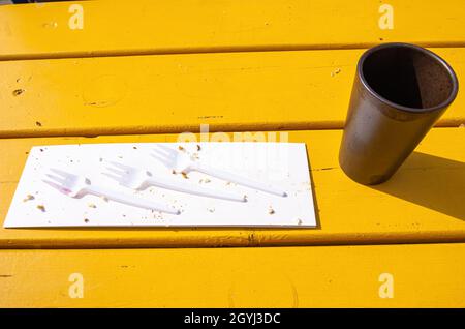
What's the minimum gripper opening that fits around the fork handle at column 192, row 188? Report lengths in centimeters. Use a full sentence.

A grasp on the fork handle at column 192, row 188 requires a jaw opening of about 0.8 cm.

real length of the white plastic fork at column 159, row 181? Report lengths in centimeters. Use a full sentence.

The longest measurement of the white plastic fork at column 159, row 181 is around 13.0 cm.

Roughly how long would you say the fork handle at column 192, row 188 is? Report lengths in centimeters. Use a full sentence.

The span of the fork handle at column 192, row 188 along its longest direction is 9.0 cm.

